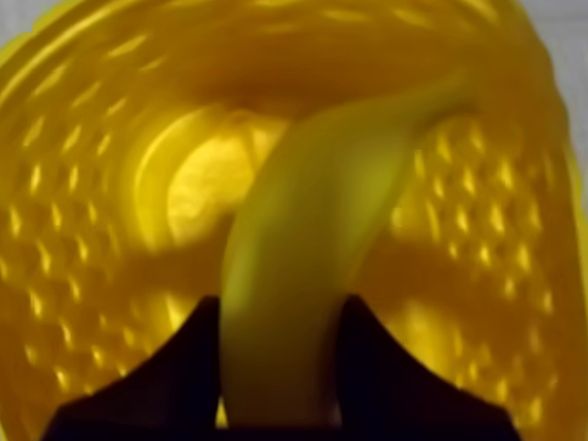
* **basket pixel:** column 22, row 188
